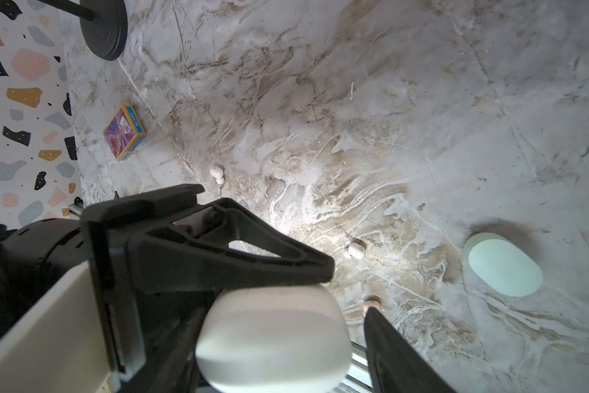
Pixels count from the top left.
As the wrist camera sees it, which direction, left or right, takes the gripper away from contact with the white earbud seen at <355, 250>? left
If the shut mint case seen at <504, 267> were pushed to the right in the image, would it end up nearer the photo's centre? no
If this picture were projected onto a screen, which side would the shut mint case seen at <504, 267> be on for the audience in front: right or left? right
